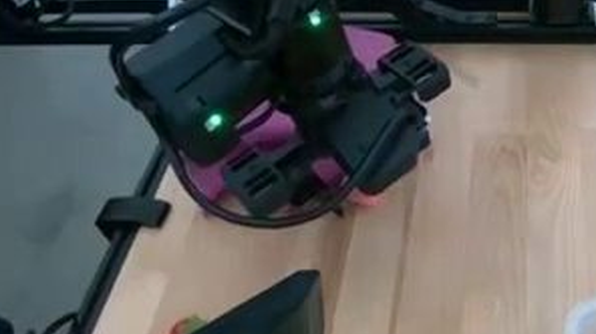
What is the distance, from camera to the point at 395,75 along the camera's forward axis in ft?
1.607

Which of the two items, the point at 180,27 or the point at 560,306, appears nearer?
the point at 180,27

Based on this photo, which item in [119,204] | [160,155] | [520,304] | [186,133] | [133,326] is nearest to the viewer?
[186,133]

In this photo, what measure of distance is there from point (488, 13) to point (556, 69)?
0.329 feet

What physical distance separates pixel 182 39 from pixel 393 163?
150 mm

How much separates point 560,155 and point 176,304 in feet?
1.107

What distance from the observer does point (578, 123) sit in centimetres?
55.4

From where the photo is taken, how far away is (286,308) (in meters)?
0.090

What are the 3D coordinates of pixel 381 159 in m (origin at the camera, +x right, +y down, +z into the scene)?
(0.056, -0.005, 0.430)

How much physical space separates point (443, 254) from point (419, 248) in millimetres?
20

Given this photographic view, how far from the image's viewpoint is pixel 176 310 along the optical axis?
0.524 meters

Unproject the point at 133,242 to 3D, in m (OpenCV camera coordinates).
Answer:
(-0.132, 0.064, 0.581)

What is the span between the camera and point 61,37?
795mm

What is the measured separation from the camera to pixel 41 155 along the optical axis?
2008 millimetres

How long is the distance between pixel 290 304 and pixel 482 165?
1.589ft

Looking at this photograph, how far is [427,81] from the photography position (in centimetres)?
47.8

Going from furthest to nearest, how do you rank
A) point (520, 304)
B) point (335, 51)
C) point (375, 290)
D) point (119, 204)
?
point (119, 204), point (375, 290), point (520, 304), point (335, 51)

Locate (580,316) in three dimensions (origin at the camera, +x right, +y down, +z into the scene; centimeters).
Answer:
(17.7, 9.5, 38.3)

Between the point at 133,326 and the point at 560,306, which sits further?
the point at 133,326

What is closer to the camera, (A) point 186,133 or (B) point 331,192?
(A) point 186,133

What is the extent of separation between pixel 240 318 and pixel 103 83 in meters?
2.177

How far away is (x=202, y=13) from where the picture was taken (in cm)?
38.3

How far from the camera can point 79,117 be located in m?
2.089
